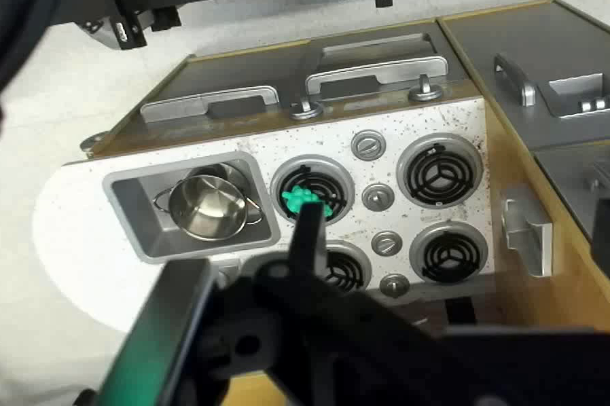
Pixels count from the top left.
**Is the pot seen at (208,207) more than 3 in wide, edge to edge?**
yes

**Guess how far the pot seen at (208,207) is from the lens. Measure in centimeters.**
83.1

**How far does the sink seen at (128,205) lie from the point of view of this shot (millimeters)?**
817

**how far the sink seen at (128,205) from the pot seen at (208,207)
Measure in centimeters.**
12.7

